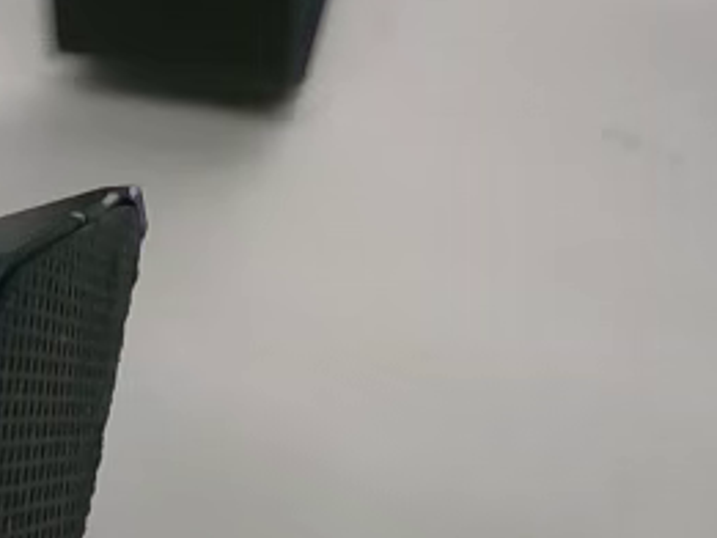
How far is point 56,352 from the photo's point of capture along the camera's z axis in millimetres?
84

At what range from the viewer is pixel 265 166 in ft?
0.760

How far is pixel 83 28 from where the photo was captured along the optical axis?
217 millimetres

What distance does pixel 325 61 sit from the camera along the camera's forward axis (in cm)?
25.3

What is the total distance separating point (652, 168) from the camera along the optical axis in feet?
0.785

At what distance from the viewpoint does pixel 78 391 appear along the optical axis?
0.089m
